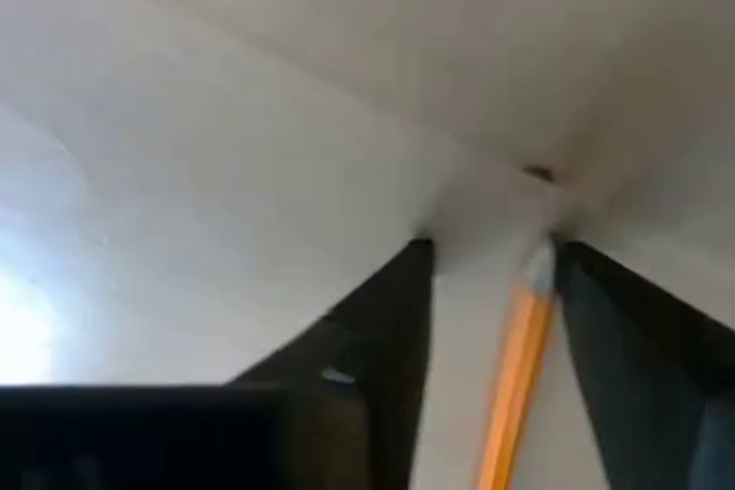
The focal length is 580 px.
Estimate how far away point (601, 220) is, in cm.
10.4
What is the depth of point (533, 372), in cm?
12.4
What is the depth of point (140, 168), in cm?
8.8
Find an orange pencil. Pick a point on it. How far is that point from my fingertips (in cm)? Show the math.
Where the fingertips would meet: at (508, 274), depth ≈ 11.0 cm
Orange pencil: at (515, 381), depth ≈ 12.4 cm
Forward = object depth - fingertip depth = 12.4 - 11.0 = 1.4 cm
Right of the fingertips ≈ 0.3 cm
Down from the fingertips ≈ 2.6 cm
Total distance = √(forward² + right² + down²) = √(1.4² + 0.3² + 2.6²) = 3.0 cm
